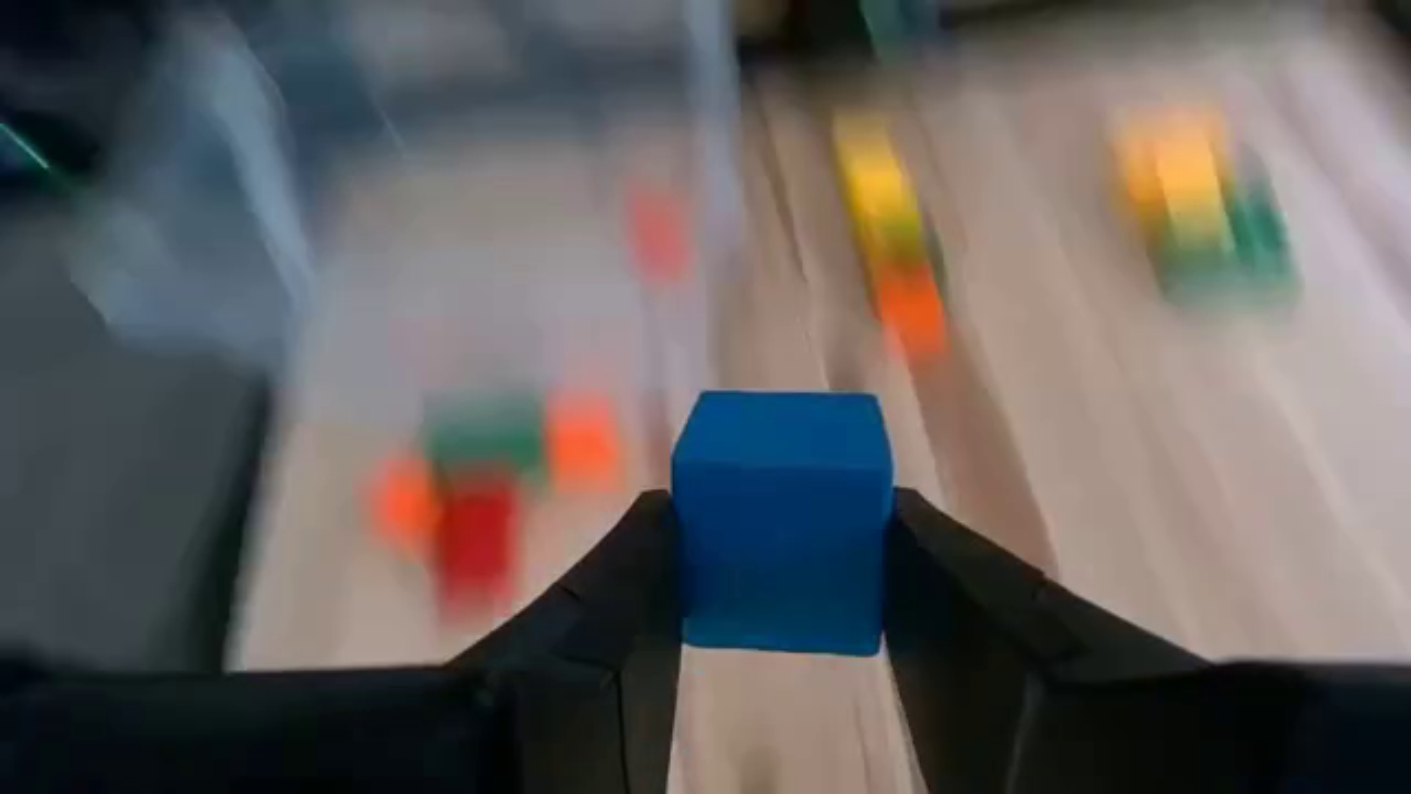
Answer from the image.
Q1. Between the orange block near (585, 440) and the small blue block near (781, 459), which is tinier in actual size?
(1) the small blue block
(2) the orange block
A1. 1

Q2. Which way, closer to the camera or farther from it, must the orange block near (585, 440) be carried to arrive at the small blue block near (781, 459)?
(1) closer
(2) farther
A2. 1

